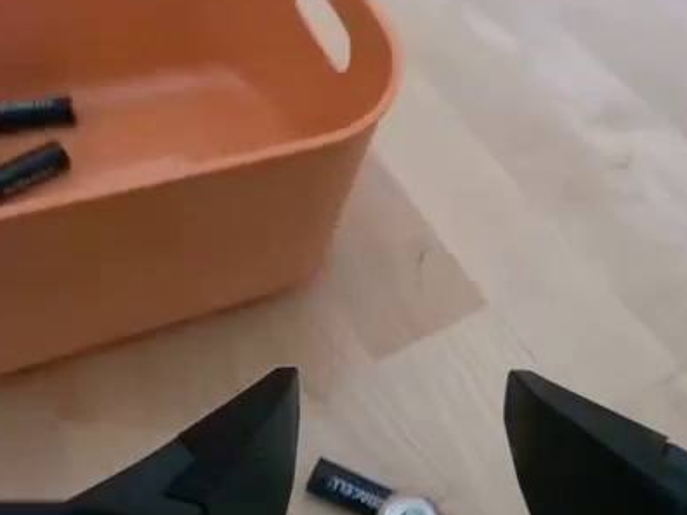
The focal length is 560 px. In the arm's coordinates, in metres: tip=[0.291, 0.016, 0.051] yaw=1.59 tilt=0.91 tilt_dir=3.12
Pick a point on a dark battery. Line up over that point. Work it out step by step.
Dark battery: at (354, 489)
Spot straight below the gripper: (379, 467)
Error right in the picture: about -0.008 m
Error up in the picture: about -0.008 m
Picture right, in the arm's axes = (cos(yaw), sin(yaw)) = (cos(1.59), sin(1.59)) = (-0.019, 1.000)
Picture up, in the arm's axes = (-sin(yaw), cos(yaw)) = (-1.000, -0.019)
Move = error right * picture right + error up * picture up = -0.008 * (-0.019, 1.000) + (-0.008) * (-1.000, -0.019) = (0.008, -0.008) m
Goal = tip + move = (0.291, 0.016) + (0.008, -0.008) = (0.299, 0.008) m
Distance to move = sqrt(0.008^2 + (-0.008)^2) = 0.011 m
Lined up before moving (within 0.02 m)? 0.011 < 0.02, so yes
